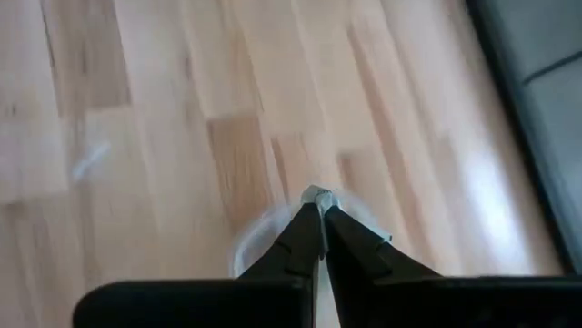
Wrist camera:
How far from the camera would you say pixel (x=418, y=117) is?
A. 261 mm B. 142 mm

A

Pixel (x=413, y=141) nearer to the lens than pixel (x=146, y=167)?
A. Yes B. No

B

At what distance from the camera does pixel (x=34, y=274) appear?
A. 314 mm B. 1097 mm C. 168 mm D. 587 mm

C

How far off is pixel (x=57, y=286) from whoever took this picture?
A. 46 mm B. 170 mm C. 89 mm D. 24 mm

B

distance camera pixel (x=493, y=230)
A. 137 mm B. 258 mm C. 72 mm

B

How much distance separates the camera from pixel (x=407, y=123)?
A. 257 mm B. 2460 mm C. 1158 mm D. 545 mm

A

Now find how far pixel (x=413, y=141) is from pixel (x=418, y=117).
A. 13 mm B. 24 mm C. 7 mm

B

